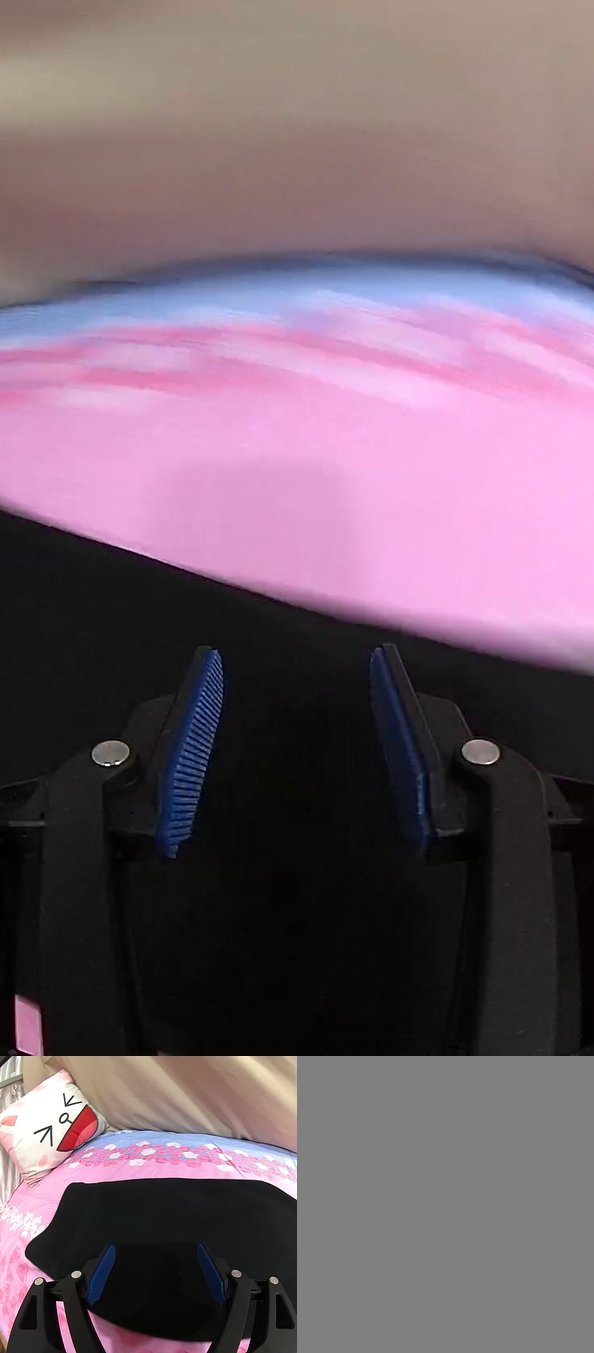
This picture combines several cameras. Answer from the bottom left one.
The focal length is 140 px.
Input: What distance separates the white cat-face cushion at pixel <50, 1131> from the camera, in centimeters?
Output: roughly 30.1 centimeters
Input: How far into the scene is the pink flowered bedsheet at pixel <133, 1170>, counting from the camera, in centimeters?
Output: roughly 28.1 centimeters
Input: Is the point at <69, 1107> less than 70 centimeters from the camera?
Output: yep
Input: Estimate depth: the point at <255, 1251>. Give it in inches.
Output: roughly 4.1 inches
